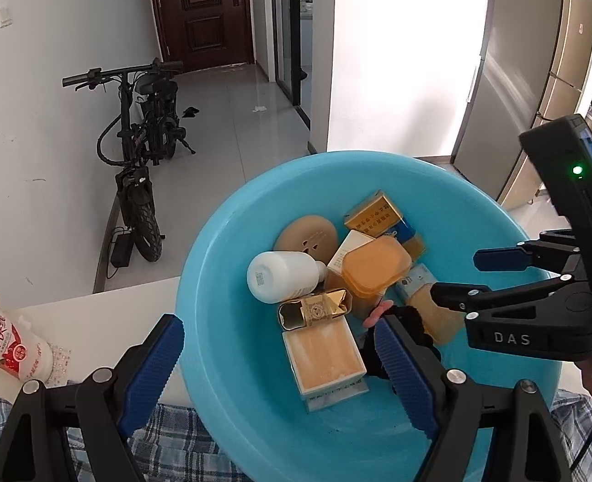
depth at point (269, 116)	219 cm
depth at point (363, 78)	121 cm
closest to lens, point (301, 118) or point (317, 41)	point (317, 41)
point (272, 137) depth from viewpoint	194 cm
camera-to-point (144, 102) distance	125 cm
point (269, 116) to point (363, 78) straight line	115 cm
